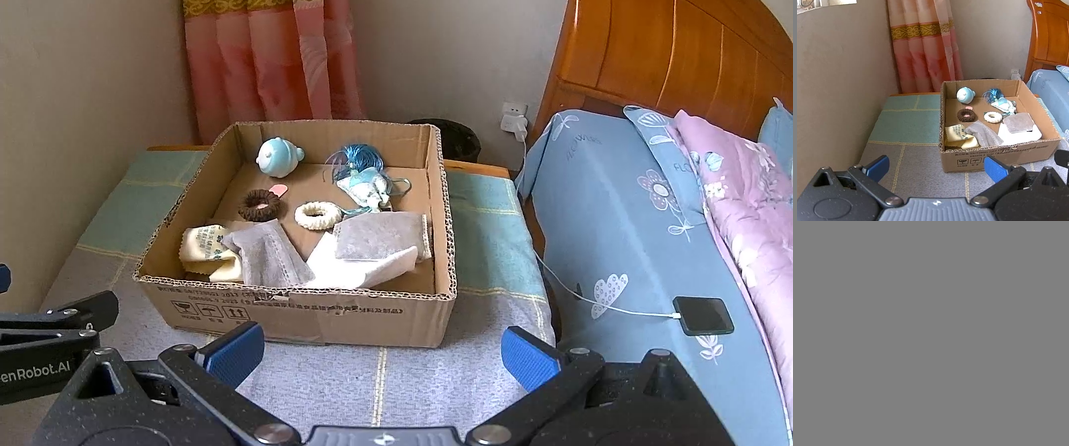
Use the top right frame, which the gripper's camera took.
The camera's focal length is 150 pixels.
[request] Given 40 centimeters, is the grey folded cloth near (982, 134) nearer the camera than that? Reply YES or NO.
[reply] YES
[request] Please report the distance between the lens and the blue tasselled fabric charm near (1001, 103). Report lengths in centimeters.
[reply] 38.6 centimeters
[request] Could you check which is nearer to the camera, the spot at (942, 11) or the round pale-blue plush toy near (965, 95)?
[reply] The round pale-blue plush toy near (965, 95)
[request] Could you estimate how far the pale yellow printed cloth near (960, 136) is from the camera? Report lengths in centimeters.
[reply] 30.1 centimeters
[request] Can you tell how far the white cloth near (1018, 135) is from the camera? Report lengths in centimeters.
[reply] 30.1 centimeters
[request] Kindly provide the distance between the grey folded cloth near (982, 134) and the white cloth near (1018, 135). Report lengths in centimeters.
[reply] 9.5 centimeters
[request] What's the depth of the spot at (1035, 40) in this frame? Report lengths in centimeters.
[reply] 78.2 centimeters
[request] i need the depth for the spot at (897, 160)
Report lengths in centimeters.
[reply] 32.3 centimeters
